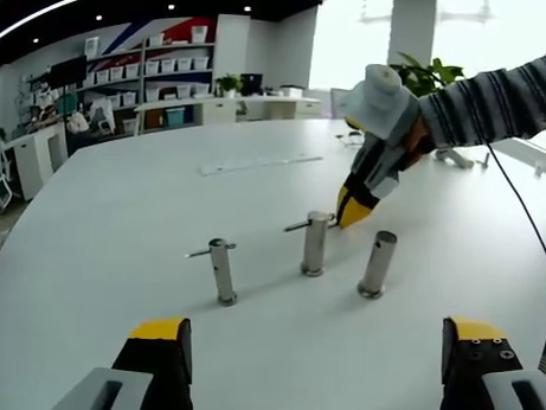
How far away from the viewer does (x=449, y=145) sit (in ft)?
0.726

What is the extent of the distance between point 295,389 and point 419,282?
6.86 inches

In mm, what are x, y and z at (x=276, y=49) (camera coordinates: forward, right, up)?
(5054, -43, 3623)

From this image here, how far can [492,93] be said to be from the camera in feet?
0.523

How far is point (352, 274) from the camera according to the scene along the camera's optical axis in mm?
245

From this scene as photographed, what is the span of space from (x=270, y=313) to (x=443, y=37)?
305.4 centimetres

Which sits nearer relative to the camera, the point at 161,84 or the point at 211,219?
the point at 211,219

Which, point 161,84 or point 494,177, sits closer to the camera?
point 494,177

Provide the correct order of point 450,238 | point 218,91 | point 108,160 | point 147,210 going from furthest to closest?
point 218,91 → point 108,160 → point 147,210 → point 450,238

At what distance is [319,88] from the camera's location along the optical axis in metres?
4.029

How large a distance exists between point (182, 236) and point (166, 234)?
0.025 meters

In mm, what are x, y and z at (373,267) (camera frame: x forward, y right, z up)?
(201, 87, -54)

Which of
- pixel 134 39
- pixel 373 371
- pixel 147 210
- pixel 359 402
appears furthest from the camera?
pixel 134 39

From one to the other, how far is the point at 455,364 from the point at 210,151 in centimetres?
67.6

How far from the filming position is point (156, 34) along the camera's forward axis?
12.880ft

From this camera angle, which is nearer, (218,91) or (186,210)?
(186,210)

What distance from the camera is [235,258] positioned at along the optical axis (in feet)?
0.876

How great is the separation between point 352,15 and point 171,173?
4.026 metres

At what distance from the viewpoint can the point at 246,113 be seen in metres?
4.364

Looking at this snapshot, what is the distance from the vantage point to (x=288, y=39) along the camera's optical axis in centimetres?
458.0

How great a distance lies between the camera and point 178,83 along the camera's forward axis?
4.476 meters

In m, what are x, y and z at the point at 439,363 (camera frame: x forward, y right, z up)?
(0.138, 0.129, -0.129)

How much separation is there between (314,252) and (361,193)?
106 mm
